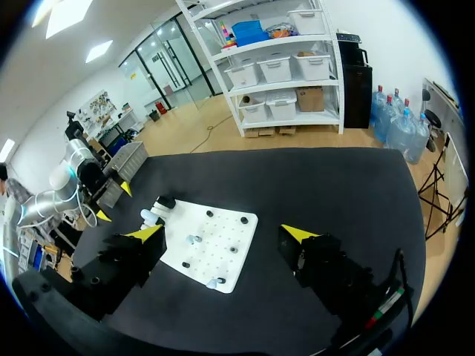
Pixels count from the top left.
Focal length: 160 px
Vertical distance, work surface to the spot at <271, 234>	0.0 inches
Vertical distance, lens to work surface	10.8 inches
